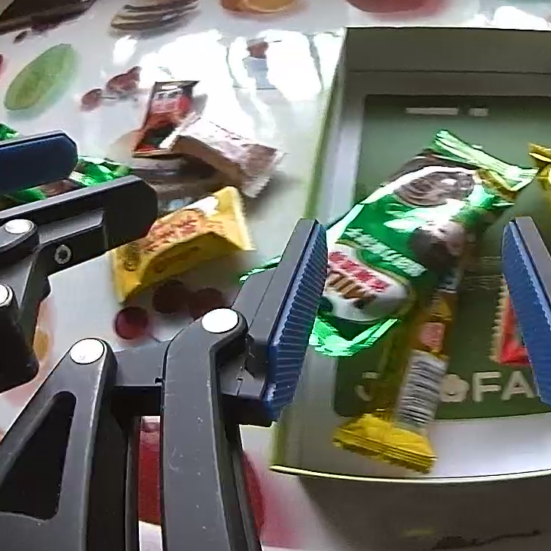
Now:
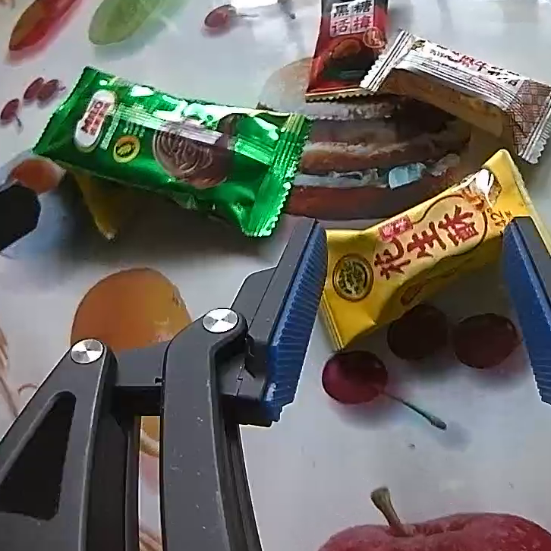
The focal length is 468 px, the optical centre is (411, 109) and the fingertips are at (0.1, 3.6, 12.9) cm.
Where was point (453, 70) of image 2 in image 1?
[210, 137]
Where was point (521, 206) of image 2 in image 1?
[231, 220]
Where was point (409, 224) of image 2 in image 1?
[162, 224]
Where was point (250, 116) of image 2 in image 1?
[95, 164]
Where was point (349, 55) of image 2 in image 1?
[160, 127]
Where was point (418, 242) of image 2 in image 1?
[164, 234]
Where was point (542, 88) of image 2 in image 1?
[268, 149]
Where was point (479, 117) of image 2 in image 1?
[224, 167]
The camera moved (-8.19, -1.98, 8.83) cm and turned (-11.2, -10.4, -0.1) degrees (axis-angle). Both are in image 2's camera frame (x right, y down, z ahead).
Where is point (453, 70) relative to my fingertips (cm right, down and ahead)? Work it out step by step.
In image 1: (210, 137)
Lens distortion: too large to triangulate
Depth ≈ 17.1 cm
Right of the camera = (x − centre x) × depth ÷ focal length = (453 − 411) × 17.1 ÷ 468 = 1.5 cm
Down from the camera = (y − centre y) × depth ÷ focal length = (70 − 109) × 17.1 ÷ 468 = -1.4 cm
From the fingertips = (right, down, depth) − fingertips = (1.5, -1.4, 17.1) − (0.1, 3.6, 12.9) = (1.4, -5.0, 4.2) cm
Between the fingers? no
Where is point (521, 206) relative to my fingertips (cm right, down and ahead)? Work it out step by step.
In image 1: (231, 220)
Lens distortion: too large to triangulate
Depth ≈ 14.2 cm
Right of the camera ≈ 3.5 cm
Down from the camera ≈ 3.1 cm
From the fingertips = (right, down, depth) − fingertips = (3.5, 3.1, 14.2) − (0.1, 3.6, 12.9) = (3.4, -0.5, 1.3) cm
Between the fingers? maybe
